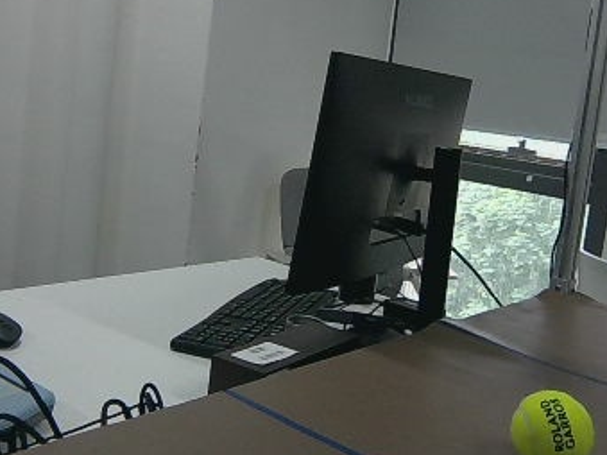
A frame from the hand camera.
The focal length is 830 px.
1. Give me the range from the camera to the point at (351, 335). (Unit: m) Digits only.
1.161
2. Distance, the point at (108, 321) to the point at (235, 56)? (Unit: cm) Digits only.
132.7
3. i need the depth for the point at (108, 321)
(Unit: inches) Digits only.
51.7
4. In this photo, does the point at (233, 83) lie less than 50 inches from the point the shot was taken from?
No.
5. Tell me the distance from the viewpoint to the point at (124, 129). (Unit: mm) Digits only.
2571
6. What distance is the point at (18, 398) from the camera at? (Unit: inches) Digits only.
36.3
